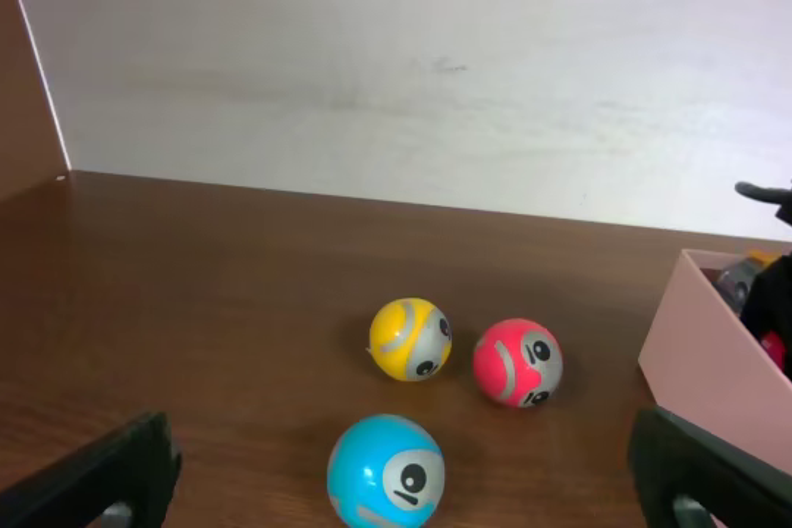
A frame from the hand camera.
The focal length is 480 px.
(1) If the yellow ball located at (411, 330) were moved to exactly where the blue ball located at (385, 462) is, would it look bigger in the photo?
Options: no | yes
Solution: yes
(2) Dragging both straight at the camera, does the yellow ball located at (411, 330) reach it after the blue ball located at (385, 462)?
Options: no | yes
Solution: yes
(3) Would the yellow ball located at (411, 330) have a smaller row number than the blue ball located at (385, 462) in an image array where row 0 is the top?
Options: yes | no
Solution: yes
